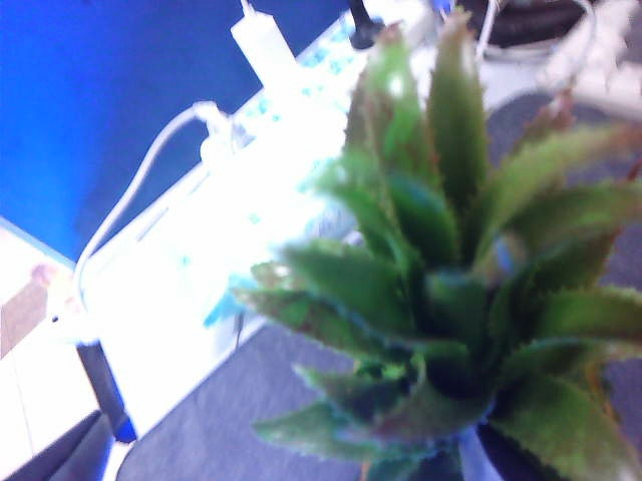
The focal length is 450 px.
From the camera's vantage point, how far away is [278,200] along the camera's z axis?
14.09 inches

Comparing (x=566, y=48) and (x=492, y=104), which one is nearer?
(x=566, y=48)

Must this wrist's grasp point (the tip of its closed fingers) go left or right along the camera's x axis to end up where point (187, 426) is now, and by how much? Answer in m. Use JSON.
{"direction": "left", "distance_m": 0.083}

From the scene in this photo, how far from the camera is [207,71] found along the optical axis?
48.5cm

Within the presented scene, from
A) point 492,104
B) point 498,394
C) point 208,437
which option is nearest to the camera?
point 498,394

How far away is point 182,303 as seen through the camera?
411mm

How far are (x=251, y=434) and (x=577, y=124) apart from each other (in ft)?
0.979

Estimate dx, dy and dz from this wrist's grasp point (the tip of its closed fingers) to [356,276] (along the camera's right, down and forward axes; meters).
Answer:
(0.015, -0.029, 0.001)

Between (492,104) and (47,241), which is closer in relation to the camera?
(492,104)

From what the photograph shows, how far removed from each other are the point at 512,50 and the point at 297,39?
0.785 ft

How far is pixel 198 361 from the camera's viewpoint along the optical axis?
36.6 centimetres

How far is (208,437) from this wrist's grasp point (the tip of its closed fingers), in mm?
226

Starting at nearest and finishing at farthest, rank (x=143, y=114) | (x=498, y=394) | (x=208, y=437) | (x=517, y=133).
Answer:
(x=498, y=394), (x=208, y=437), (x=517, y=133), (x=143, y=114)

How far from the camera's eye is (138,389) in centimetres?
37.6

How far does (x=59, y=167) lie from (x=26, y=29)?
0.125 meters

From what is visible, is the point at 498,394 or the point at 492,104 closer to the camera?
the point at 498,394

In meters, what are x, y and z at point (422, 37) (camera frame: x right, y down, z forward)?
(0.100, -0.210, 0.478)

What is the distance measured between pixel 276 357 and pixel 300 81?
11.59 inches

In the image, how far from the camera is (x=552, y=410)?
86 mm

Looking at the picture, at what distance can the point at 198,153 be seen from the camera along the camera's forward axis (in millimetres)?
524

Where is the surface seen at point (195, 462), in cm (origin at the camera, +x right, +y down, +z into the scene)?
(-8.2, 13.9, 28.6)

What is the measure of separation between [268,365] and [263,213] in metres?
0.116

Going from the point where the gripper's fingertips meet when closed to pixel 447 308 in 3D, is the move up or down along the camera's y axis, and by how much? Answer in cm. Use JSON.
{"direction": "up", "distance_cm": 2.3}

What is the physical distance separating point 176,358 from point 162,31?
30.7 cm

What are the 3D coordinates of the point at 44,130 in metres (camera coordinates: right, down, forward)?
(-0.261, -0.100, 0.424)

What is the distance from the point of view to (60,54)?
1.322 feet

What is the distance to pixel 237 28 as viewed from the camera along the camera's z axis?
446 mm
